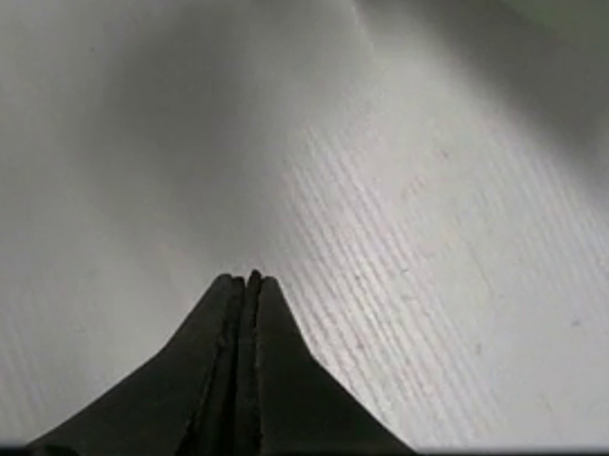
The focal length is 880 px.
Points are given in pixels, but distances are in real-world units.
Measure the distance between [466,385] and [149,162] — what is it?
0.135 m

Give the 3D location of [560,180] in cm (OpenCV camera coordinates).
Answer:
(9.5, -1.8, 32.9)

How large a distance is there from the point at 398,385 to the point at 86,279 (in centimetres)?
11.2

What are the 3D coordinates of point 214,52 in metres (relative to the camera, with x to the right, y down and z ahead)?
(-0.033, -0.064, 0.318)

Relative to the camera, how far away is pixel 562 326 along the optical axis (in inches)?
12.55

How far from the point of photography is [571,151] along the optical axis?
332 millimetres

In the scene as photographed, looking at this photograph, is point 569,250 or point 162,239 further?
point 569,250

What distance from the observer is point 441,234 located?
0.318 meters

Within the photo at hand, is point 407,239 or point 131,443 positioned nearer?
point 131,443

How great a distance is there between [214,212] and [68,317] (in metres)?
0.061

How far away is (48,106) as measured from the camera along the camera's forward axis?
30.4cm

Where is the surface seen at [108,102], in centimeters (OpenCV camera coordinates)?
(-6.9, -4.4, 30.8)

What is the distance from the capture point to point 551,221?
1.069ft

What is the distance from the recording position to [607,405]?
0.316 metres

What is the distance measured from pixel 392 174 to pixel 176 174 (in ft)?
0.254

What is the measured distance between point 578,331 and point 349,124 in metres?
0.111

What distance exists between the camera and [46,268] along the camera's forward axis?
0.963 feet

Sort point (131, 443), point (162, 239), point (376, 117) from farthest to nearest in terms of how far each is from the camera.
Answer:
point (376, 117) > point (162, 239) > point (131, 443)

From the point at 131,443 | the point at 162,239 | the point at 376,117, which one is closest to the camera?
the point at 131,443

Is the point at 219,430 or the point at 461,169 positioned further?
the point at 461,169

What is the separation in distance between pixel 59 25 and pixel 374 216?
0.132 m

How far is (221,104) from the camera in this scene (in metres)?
0.314

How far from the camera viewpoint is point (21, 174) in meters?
0.298
